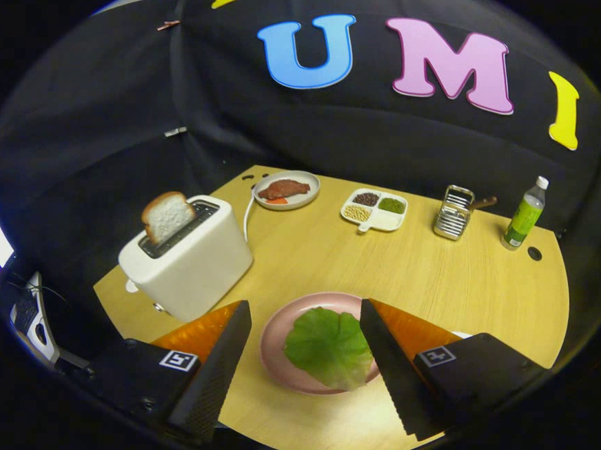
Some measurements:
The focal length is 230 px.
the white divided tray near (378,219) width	0.16 m
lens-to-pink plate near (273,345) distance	0.29 m
